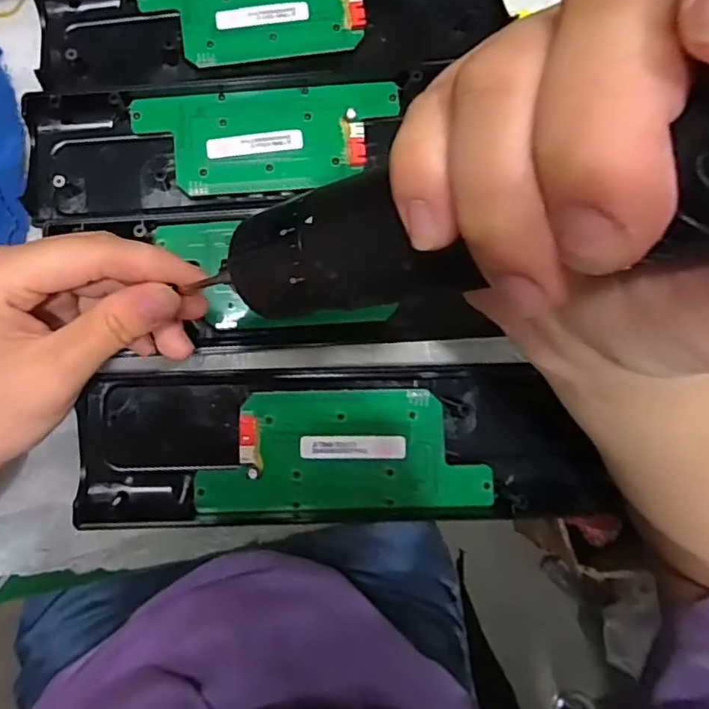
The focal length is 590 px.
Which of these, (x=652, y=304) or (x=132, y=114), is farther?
(x=132, y=114)

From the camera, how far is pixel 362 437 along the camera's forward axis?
11.72 inches

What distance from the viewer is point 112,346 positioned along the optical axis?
21.0cm

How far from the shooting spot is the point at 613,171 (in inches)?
3.77

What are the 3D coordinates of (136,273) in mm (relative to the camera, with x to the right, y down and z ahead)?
(-79, -30, 201)

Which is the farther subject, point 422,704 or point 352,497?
point 422,704

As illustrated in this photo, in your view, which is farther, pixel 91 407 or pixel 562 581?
pixel 562 581

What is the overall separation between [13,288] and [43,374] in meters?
0.03

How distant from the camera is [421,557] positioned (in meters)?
0.52

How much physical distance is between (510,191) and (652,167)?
0.066 feet

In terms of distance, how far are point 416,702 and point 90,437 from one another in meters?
0.26

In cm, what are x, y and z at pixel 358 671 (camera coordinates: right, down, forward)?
(-0.5, 18.7, 40.8)

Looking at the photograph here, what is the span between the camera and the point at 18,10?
0.27 meters

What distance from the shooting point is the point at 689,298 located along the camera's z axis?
0.410ft

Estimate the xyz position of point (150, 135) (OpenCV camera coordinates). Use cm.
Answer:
(-10.6, -11.5, 28.1)

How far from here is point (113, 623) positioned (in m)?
0.44

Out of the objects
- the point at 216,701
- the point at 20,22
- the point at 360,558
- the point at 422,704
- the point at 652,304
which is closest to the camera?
the point at 652,304

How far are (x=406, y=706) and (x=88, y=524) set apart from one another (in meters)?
0.24

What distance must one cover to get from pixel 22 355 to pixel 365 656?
31.0 cm

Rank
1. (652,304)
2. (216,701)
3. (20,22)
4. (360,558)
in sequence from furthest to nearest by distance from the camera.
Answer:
(360,558), (216,701), (20,22), (652,304)

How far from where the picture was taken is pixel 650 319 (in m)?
0.13

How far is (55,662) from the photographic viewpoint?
438 mm

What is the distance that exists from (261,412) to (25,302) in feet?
0.41
